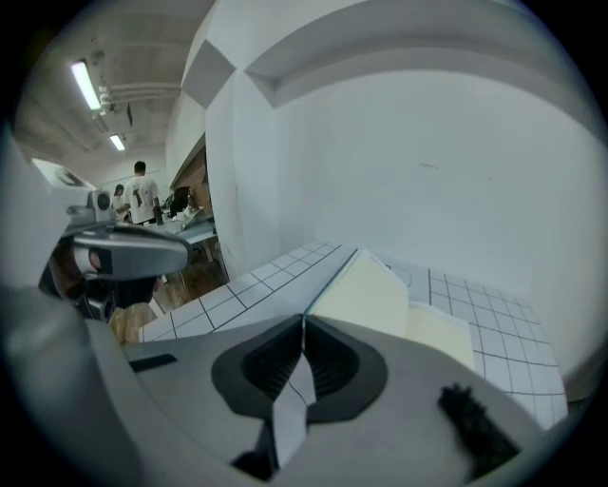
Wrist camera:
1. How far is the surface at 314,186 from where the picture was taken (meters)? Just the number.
0.517
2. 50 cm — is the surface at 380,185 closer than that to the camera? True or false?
true
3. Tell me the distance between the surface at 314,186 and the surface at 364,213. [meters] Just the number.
0.210
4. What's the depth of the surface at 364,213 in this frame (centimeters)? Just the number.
43.6
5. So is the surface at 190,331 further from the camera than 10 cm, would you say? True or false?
true
